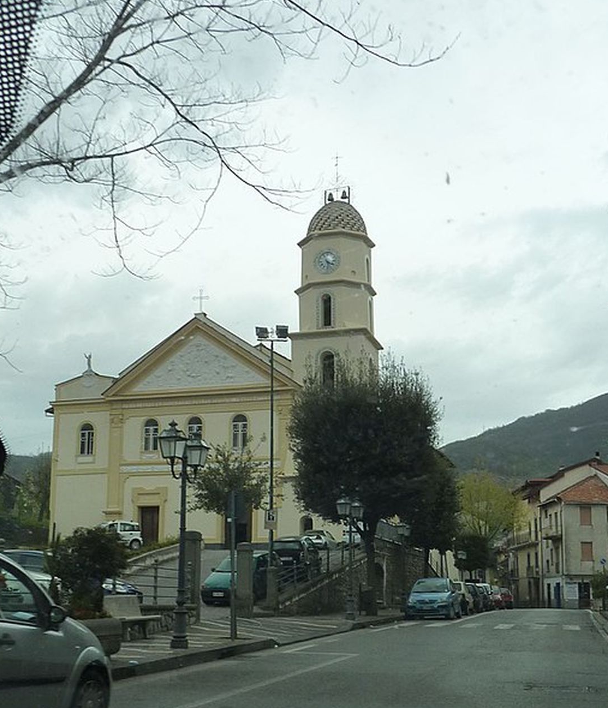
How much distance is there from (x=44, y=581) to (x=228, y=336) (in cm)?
4190

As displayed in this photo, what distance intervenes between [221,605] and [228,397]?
2784 centimetres

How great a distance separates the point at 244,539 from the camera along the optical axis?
58.1 metres

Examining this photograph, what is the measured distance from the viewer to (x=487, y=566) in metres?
79.1

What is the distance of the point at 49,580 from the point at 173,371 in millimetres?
43900

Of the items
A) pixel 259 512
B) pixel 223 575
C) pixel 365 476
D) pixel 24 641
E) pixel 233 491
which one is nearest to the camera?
pixel 24 641

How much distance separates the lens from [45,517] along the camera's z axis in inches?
2795

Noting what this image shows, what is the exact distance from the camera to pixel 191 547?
23.5m

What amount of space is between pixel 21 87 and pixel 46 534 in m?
53.5

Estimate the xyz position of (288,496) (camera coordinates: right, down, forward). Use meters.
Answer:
(-0.86, 7.77, 57.38)

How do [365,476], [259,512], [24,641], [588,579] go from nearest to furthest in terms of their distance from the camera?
[24,641]
[365,476]
[259,512]
[588,579]

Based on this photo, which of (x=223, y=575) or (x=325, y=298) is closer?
(x=223, y=575)

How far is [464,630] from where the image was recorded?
25426 millimetres

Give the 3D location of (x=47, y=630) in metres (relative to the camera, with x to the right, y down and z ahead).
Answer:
(-1.78, 1.92, 7.30)

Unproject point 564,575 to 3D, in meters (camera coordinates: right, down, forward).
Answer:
(19.59, 16.67, 79.08)

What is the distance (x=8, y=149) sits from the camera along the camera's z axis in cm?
916

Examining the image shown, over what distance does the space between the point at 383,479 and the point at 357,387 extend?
3800 millimetres

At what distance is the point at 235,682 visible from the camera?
1273 centimetres

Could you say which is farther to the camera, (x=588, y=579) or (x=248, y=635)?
(x=588, y=579)

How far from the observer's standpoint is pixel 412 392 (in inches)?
1596

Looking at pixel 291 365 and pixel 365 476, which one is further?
pixel 291 365

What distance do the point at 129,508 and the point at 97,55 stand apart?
51.0 metres

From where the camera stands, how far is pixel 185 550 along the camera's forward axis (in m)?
22.7
